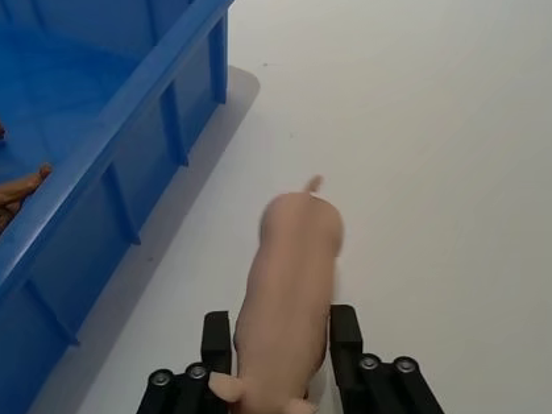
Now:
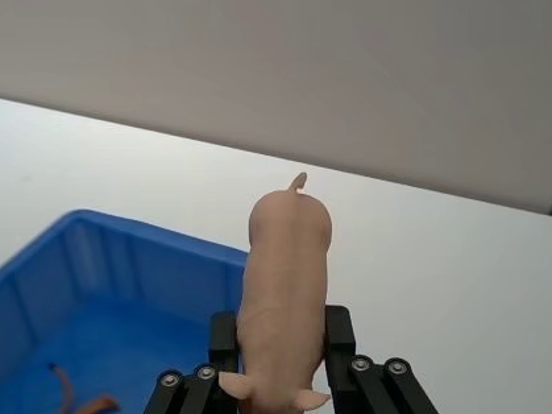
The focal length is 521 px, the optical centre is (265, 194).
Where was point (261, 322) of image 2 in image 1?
moved
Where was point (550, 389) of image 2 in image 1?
[549, 121]
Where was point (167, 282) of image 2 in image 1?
out of view
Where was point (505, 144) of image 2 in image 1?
out of view
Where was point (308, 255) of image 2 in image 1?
moved
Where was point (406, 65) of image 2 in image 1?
out of view
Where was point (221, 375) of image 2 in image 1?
on the gripper
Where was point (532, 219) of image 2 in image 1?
out of view
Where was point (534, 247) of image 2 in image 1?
out of view
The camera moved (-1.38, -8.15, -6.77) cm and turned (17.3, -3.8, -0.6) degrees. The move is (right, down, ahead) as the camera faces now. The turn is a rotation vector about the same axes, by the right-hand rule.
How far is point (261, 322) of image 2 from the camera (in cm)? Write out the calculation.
Same point in image 1: it moved, so can't triangulate
Depth ≈ 16.0 cm
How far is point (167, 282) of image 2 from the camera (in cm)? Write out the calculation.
Same point in image 1: out of view, so can't triangulate
Depth ≈ 36.0 cm
